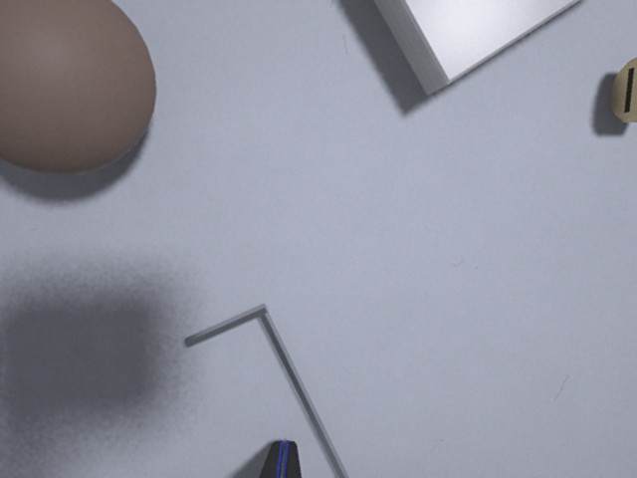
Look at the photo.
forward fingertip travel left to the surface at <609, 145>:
2 cm.
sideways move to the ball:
Left by 3 cm.
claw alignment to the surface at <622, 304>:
Right by 9 cm / up by 4 cm.
